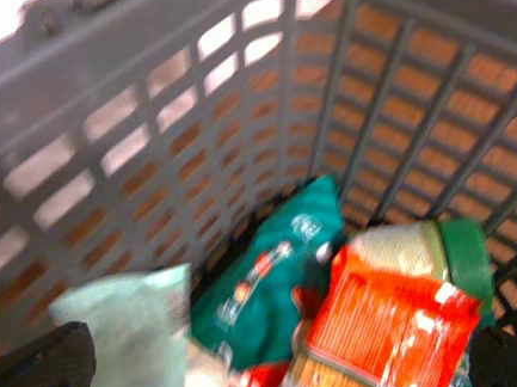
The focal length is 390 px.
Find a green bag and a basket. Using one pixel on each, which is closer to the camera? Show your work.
Green bag: at (247, 313), depth ~ 26.0 cm
Basket: at (104, 146), depth ~ 17.7 cm
Comparison: 17.7 < 26.0
Answer: basket
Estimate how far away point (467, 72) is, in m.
0.212
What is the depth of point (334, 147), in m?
0.306
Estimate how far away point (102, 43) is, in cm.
15.0
